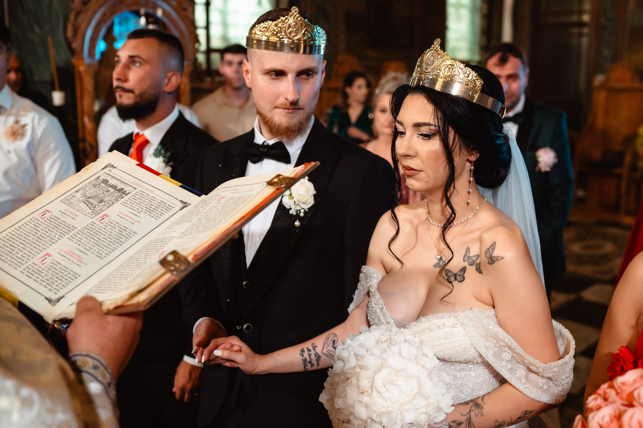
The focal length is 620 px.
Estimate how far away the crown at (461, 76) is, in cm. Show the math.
Edges: (412, 74), (505, 106)
Actual size ≈ 18.8 cm
Size in the image = √((505 − 412)² + (106 − 74)²) = 98 px
Depth = focal length × actual size / size in the image = 620 × 18.8 / 98 = 118.9 cm
